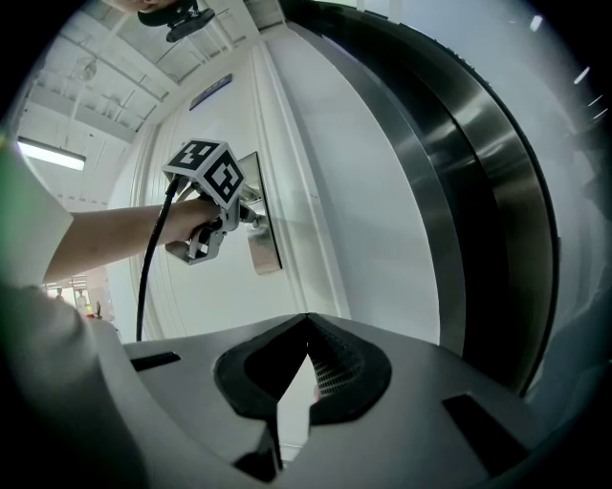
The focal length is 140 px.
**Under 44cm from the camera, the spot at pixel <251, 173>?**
Yes

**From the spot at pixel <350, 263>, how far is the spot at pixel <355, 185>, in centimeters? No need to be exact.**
15cm

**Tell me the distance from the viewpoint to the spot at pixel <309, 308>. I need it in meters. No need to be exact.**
0.27m

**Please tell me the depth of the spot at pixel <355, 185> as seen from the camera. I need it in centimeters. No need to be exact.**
26cm

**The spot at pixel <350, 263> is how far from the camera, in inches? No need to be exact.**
10in

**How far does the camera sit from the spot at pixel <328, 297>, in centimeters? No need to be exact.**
25cm

